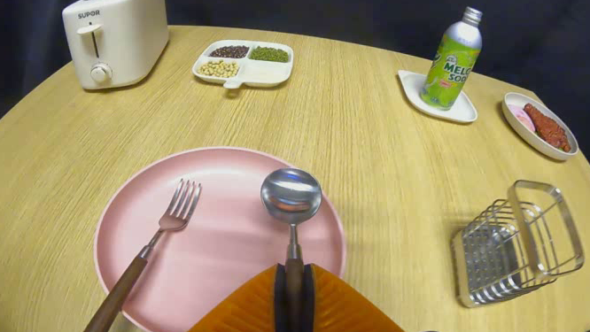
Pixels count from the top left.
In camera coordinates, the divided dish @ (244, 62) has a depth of 17.3 inches.
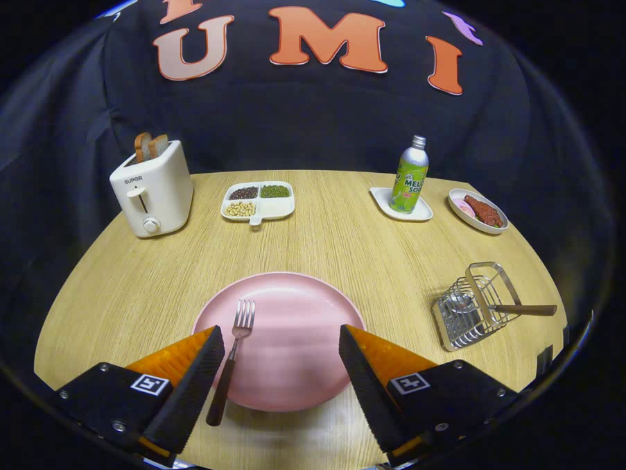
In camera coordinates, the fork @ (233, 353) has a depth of 8.6 inches.
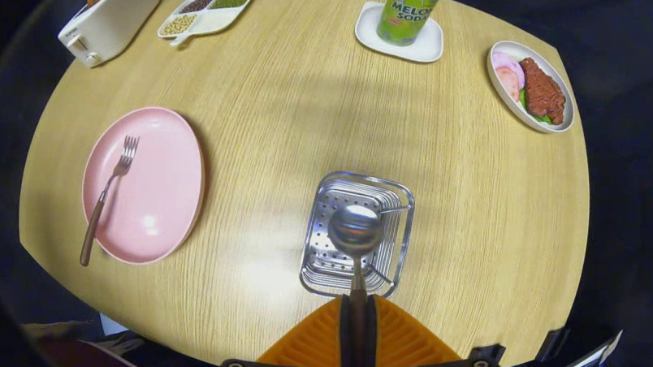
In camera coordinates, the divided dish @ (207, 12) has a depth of 13.0 inches.
